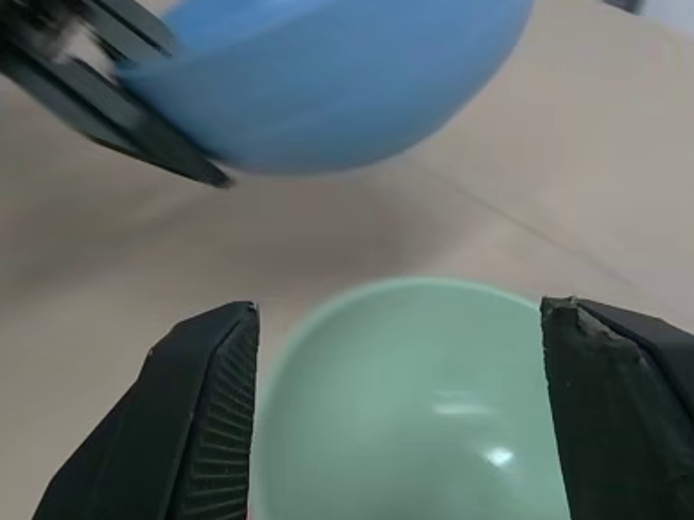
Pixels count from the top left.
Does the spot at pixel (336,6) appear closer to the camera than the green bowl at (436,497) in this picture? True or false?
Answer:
true
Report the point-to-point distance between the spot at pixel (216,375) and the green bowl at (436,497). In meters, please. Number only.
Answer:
0.165
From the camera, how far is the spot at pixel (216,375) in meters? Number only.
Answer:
0.075
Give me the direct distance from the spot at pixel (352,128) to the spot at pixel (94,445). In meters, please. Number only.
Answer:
0.150
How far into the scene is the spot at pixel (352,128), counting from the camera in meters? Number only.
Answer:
0.205
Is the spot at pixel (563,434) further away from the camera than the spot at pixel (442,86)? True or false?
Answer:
false
